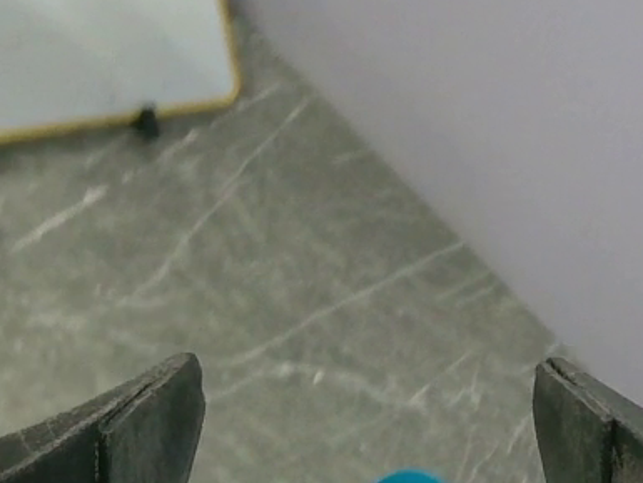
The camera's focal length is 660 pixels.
[INFO] nearer the camera, the spot at pixel (612, 467) or the spot at pixel (296, 331): The spot at pixel (612, 467).
[INFO] the spot at pixel (411, 423) to the spot at pixel (248, 193) straight line: 282 mm.
[INFO] range to the spot at pixel (411, 423): 625 mm.
